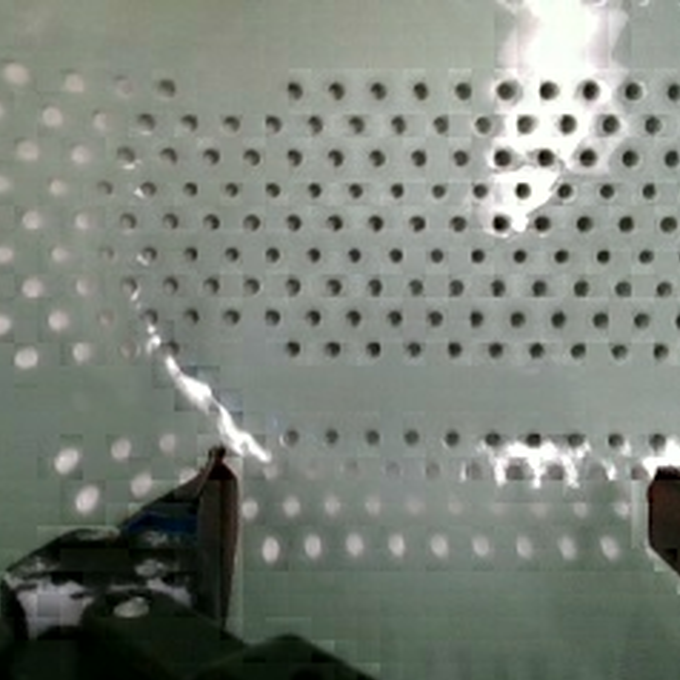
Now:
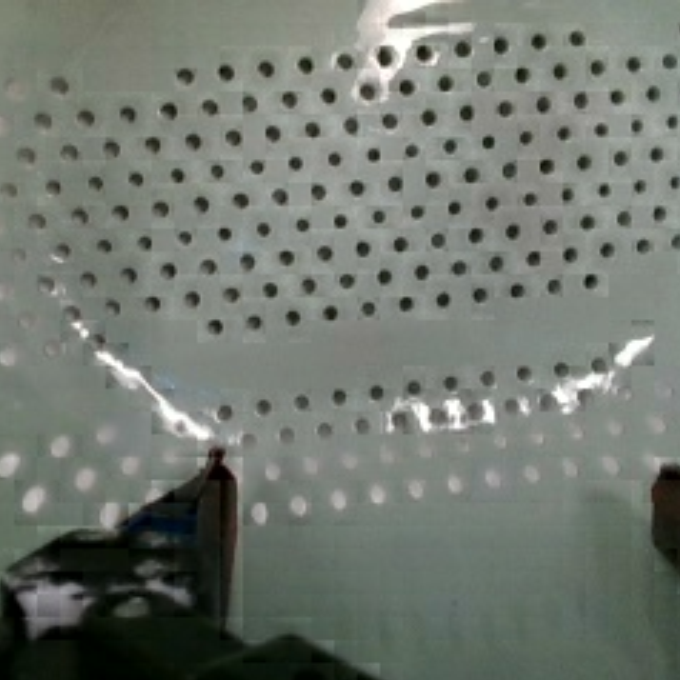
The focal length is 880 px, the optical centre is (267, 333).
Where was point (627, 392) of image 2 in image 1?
out of view
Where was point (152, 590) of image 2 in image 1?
on the gripper
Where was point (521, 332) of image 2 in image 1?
out of view
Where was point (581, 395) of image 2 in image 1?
out of view
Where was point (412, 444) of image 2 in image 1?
out of view
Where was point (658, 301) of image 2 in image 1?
out of view
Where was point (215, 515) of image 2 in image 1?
on the gripper
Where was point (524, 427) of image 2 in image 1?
out of view
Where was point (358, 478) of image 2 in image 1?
out of view
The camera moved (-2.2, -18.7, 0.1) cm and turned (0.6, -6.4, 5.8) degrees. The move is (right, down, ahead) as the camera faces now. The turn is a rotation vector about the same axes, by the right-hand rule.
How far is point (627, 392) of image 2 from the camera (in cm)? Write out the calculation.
Match in image 1: out of view, so can't triangulate
Estimated depth ≈ 19.3 cm
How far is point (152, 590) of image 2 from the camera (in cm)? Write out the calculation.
Match in image 1: it moves with the camera, so can't triangulate
Estimated depth ≈ 10.7 cm
